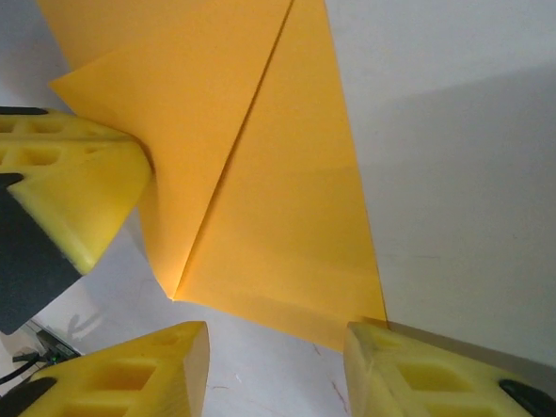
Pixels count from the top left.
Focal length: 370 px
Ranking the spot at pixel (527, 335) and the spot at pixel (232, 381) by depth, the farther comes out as the spot at pixel (232, 381).
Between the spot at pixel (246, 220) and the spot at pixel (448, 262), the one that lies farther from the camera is the spot at pixel (246, 220).
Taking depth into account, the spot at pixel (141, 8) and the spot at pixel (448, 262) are 3.7in apart.
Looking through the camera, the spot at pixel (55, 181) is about 3.7in away.
